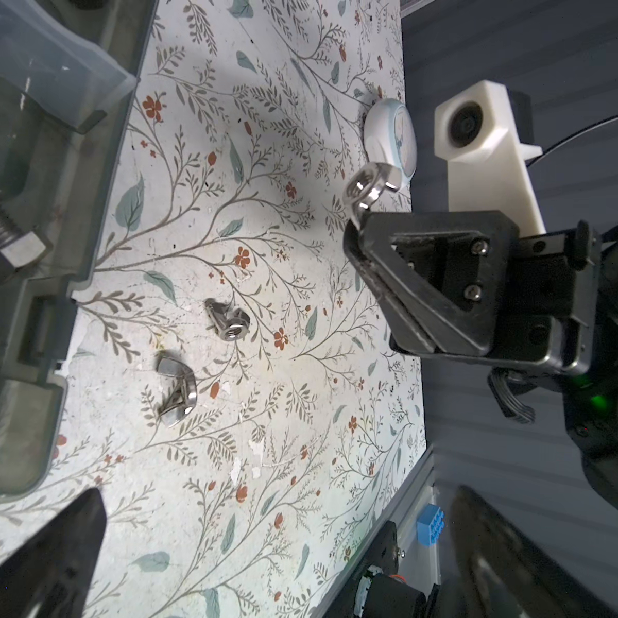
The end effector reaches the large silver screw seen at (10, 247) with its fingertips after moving 9.9 cm to the left, 4.8 cm up and 6.7 cm forward.
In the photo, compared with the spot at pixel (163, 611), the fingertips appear higher.
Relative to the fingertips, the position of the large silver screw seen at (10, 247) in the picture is higher.
